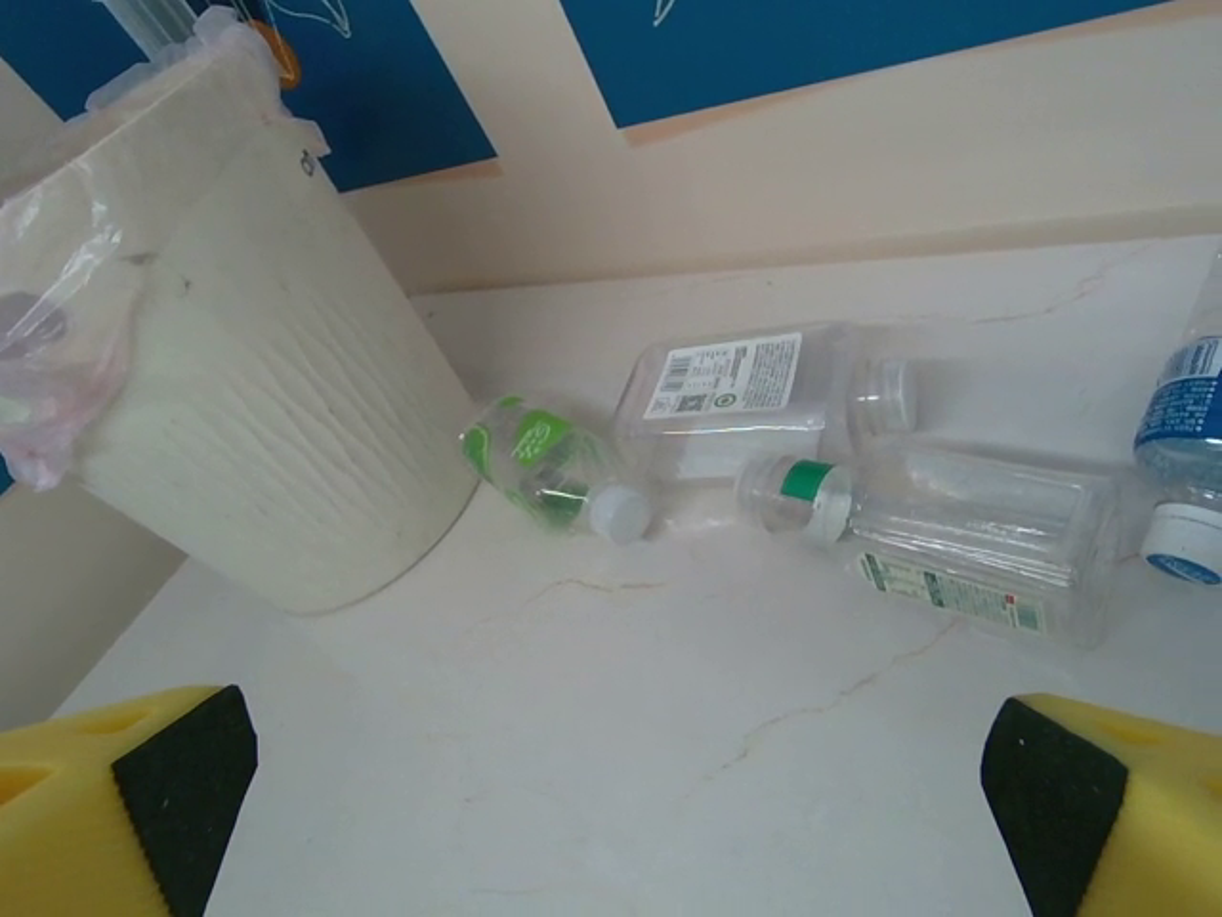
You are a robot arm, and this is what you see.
how long the white label seen at x=732, y=377 in real life
Give it in centimeters. Answer: 8.2 centimeters
So how far away from us is the white label seen at x=732, y=377 in this picture? Give it in centimeters. Answer: 42.7 centimeters
